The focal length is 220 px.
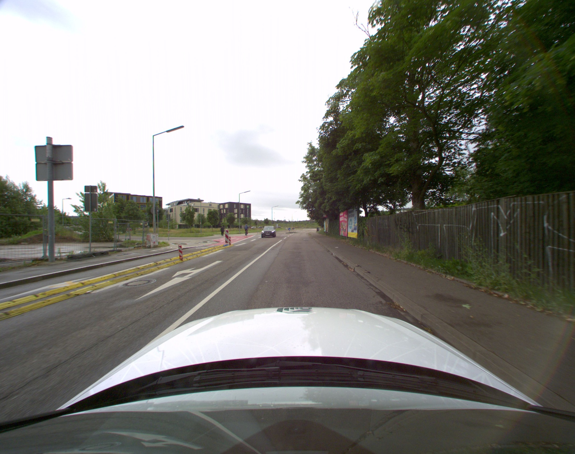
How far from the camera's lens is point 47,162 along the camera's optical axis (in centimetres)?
908

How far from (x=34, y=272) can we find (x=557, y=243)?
45.9 feet

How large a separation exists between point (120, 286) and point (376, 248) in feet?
34.1

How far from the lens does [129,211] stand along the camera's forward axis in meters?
44.7

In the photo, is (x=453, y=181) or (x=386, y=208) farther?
(x=386, y=208)

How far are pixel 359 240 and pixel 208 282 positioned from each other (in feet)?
34.8

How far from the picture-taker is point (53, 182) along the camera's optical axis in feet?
29.4

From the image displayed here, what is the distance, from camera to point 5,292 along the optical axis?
5564 millimetres

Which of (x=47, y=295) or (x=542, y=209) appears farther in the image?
(x=47, y=295)

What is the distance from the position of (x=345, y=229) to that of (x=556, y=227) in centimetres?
1765

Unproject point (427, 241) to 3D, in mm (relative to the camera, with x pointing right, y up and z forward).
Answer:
(4996, -583, 7926)

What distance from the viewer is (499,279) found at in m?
4.35

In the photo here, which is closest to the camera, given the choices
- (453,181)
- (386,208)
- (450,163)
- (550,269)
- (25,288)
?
(550,269)

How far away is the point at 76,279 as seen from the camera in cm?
685

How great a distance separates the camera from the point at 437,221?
7344 millimetres

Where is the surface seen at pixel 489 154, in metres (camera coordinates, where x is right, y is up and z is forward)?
(4.75, 1.69, 5.16)

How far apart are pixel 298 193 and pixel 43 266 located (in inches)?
931

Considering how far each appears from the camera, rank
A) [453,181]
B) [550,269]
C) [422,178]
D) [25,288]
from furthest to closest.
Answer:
[422,178], [453,181], [25,288], [550,269]

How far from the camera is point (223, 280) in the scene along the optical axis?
6022 millimetres

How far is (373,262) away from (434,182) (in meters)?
5.24

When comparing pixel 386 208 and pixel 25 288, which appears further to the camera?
pixel 386 208

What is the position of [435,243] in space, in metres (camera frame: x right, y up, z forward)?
(5.00, -0.61, 7.49)

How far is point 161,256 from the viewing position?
1143 cm
